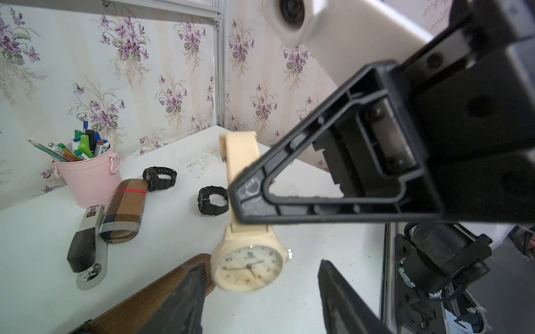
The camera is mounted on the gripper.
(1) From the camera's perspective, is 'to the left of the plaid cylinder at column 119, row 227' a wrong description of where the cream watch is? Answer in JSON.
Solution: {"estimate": "yes"}
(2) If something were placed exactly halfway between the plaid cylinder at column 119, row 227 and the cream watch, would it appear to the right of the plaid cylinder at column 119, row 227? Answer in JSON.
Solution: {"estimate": "yes"}
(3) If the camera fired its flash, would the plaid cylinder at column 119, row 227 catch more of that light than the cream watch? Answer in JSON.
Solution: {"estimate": "no"}
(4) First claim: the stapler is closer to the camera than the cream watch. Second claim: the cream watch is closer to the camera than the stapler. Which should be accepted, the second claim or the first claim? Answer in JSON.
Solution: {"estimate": "the second claim"}
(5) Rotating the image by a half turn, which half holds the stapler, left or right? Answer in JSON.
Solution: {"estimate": "right"}
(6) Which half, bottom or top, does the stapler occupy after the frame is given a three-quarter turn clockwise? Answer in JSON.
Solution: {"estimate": "bottom"}
